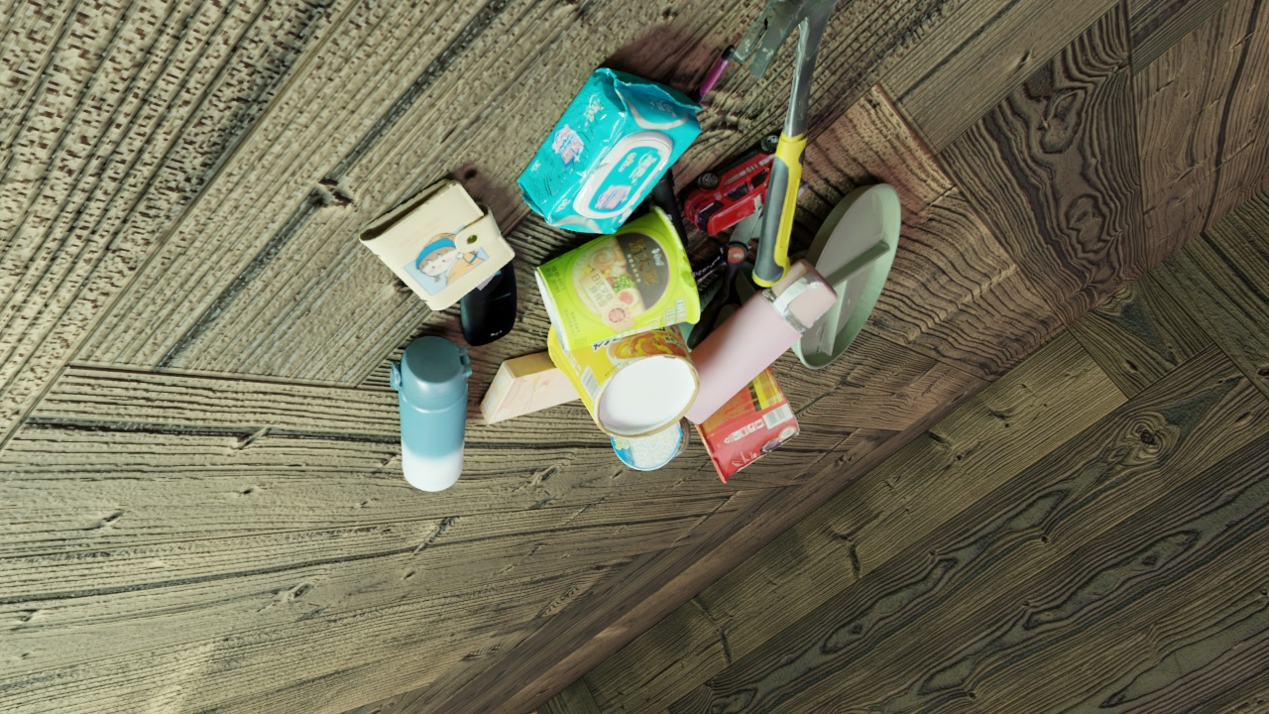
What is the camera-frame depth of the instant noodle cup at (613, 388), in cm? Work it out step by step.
Edge pixels: (557, 368), (695, 368)
Real span parallel to the image plane ≈ 13.6 cm
Span in pixels = 695 - 557 = 138 px
Focal length ≈ 910 px
Distance from the camera = focal length · real span / span in pixels = 910 · 13.6 / 138 = 89.7 cm
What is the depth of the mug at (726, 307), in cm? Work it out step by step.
Edge pixels: (750, 258), (691, 348)
Real span parallel to the image plane ≈ 12.4 cm
Span in pixels = √((750 - 691)² + (348 - 258)²) = 108 px
Distance from the camera = focal length · real span / span in pixels = 910 · 12.4 / 108 = 104.5 cm
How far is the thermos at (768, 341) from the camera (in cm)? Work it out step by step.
Edge pixels: (685, 416), (830, 286)
Real span parallel to the image plane ≈ 20.1 cm
Span in pixels = √((830 - 685)² + (416 - 286)²) = 195 px
Distance from the camera = focal length · real span / span in pixels = 910 · 20.1 / 195 = 93.8 cm
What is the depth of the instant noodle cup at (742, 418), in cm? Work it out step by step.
Edge pixels: (707, 451), (785, 398)
Real span parallel to the image plane ≈ 11.3 cm
Span in pixels = √((785 - 707)² + (451 - 398)²) = 94 px
Distance from the camera = focal length · real span / span in pixels = 910 · 11.3 / 94 = 109.4 cm
